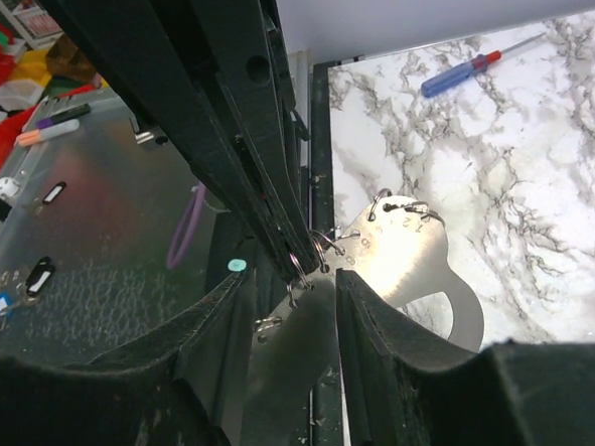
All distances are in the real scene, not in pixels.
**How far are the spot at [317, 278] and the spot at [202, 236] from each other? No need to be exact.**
The distance is about 0.37 m.

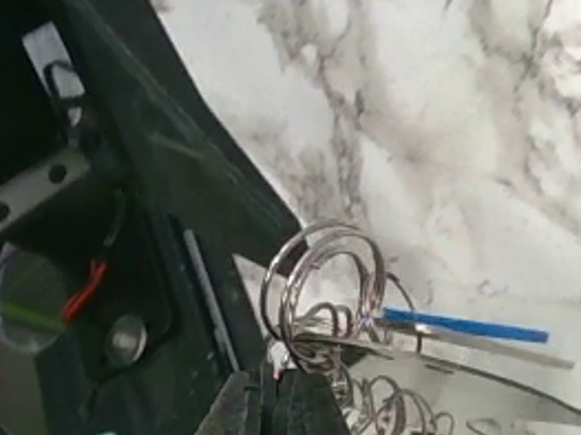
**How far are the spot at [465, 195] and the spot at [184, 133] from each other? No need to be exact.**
The distance is about 0.22 m.

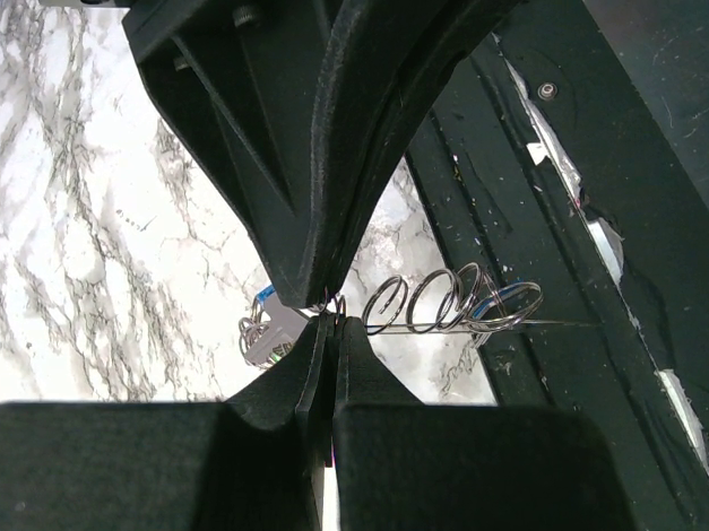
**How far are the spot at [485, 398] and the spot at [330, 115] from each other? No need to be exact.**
The distance is about 0.25 m.

